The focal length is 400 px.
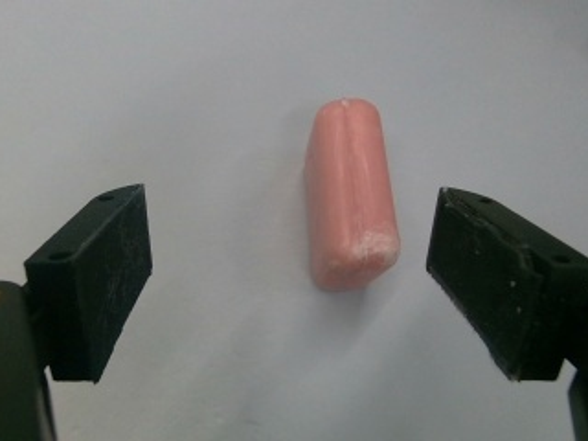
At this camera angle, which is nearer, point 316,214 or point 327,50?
point 316,214

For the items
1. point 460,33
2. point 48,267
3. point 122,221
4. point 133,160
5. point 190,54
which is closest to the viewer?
point 48,267

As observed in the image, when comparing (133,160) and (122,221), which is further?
(133,160)

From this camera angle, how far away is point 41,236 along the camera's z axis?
0.644 feet

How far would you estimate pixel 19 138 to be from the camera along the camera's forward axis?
0.703 ft

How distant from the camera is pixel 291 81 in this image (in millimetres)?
241

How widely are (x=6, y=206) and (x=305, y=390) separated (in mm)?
180

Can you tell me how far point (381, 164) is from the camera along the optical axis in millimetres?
166

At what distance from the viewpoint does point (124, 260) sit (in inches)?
3.55

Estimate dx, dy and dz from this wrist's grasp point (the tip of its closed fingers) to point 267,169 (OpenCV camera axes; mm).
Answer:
(-12, -23, 111)

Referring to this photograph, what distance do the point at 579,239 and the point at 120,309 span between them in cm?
23.0

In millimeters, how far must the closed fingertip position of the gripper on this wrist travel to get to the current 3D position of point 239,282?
98

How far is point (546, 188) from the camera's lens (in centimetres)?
22.8

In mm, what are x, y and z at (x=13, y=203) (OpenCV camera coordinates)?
(-149, -9, 201)

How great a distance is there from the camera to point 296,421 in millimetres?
176

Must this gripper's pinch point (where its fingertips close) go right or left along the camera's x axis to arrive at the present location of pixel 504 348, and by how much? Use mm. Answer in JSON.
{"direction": "right", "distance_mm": 46}

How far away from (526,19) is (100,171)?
11.35 inches

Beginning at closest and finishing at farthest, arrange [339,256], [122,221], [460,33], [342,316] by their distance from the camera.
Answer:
[122,221], [339,256], [342,316], [460,33]

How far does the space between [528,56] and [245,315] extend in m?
0.239

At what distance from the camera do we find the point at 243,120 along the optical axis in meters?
0.229

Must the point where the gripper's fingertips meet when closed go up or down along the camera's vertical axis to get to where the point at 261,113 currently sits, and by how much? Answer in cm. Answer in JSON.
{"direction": "up", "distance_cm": 5.8}

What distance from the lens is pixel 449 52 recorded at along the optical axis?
25.8 cm

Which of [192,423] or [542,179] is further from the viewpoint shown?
[542,179]

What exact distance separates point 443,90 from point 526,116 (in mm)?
50

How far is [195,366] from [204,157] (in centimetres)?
11.0

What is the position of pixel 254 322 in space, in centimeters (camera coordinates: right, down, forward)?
(-1.9, 4.9, 19.0)

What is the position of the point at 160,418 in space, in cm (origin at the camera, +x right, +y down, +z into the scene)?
(-5.9, 8.8, 17.2)
